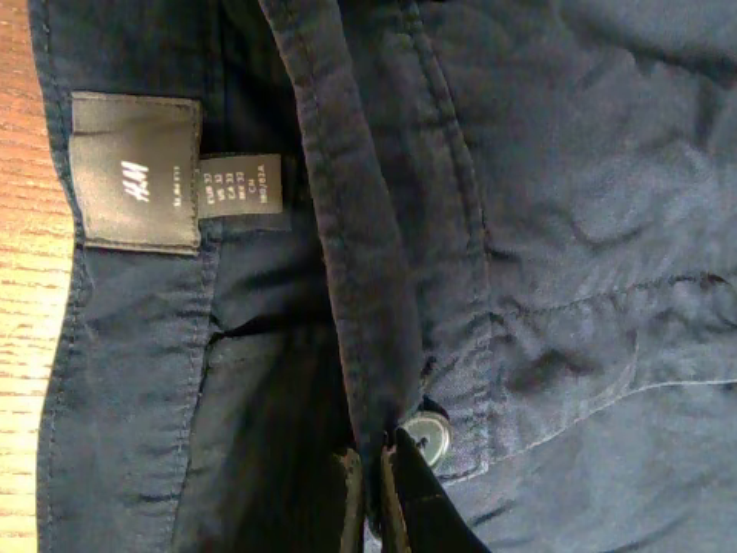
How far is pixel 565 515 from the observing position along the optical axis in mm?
190

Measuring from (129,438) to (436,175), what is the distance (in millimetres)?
118

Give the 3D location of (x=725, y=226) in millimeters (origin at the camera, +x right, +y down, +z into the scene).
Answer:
(129, -18, 178)

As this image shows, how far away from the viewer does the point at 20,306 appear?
13.6 centimetres

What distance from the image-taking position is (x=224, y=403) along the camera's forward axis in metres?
0.15

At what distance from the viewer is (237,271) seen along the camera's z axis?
0.14 metres

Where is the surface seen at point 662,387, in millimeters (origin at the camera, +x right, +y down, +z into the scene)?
(113, 43, 189)

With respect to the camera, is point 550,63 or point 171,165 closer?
point 171,165

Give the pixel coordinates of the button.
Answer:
[432, 446]

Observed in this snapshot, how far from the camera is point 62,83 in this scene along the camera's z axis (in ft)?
0.40

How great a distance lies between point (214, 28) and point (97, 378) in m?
0.10

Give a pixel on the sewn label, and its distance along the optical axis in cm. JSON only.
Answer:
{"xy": [135, 174], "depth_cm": 12.6}

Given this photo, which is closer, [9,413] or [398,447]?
[398,447]

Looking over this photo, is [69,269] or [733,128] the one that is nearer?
[69,269]

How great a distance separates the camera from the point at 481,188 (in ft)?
0.50

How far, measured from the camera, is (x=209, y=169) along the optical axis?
0.422ft

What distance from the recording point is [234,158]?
129 mm

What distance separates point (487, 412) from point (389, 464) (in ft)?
0.31

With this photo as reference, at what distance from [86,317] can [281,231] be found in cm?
5.8
